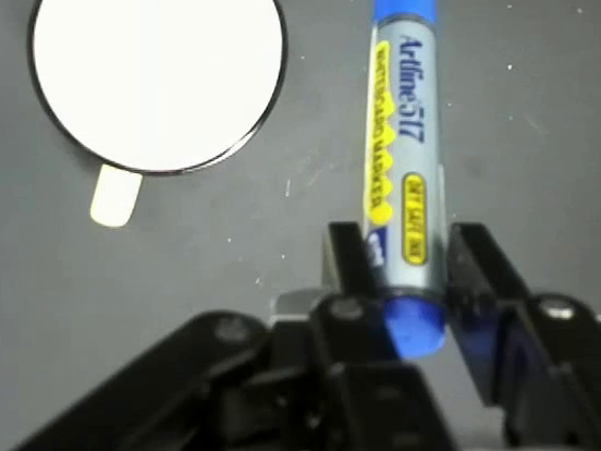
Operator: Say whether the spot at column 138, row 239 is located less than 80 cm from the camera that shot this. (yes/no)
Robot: yes
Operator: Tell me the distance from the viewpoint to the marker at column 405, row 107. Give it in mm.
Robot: 200 mm
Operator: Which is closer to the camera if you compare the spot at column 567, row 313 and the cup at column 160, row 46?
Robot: the spot at column 567, row 313
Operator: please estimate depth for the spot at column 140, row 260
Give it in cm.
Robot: 40.3 cm
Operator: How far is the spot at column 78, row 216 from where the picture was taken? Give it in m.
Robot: 0.389 m
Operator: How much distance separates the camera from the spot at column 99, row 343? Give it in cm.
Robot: 41.1 cm
